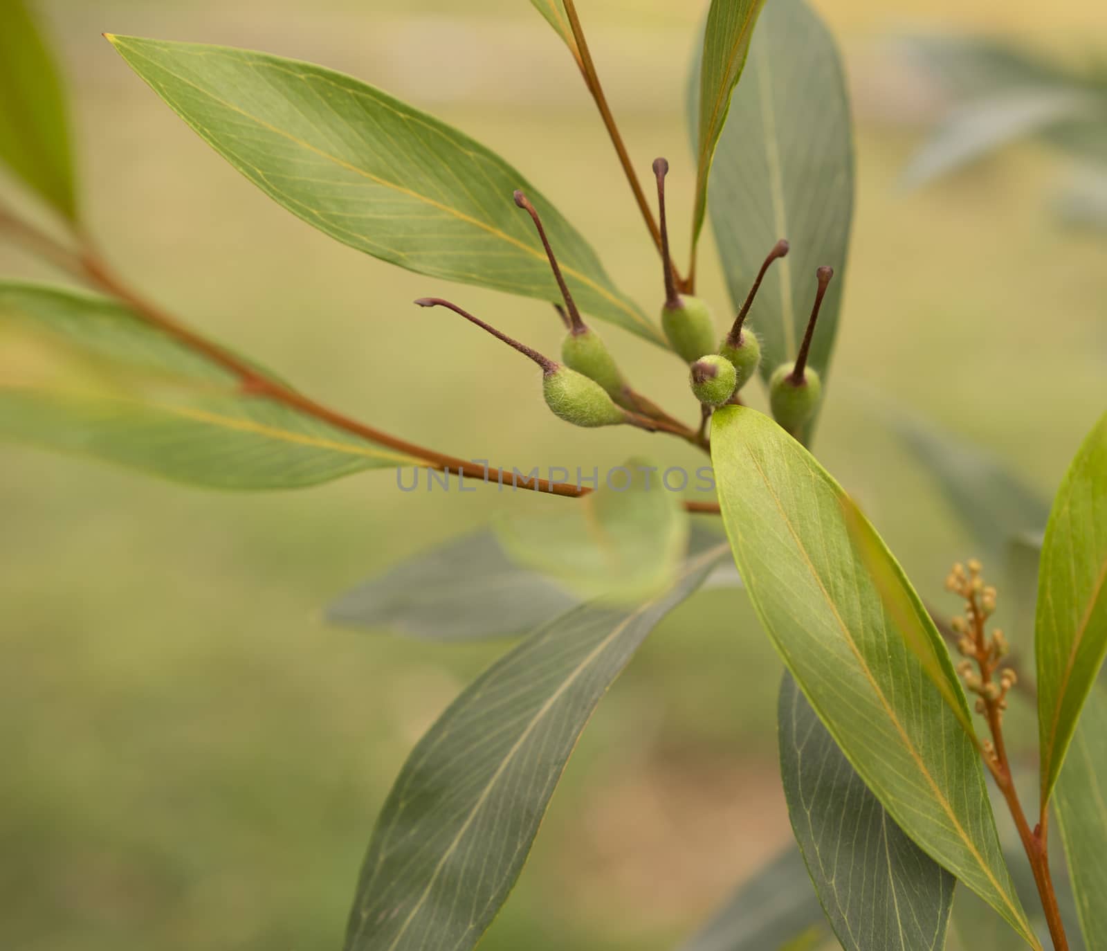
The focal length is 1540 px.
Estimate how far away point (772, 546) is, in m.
0.203
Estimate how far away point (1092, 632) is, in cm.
19.8
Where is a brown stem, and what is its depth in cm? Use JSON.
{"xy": [811, 327], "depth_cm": 21.2}
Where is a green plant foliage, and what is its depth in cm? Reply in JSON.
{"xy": [376, 174], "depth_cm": 22.9}
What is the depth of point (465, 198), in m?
0.236
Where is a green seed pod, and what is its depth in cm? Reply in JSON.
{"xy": [579, 399], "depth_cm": 22.0}
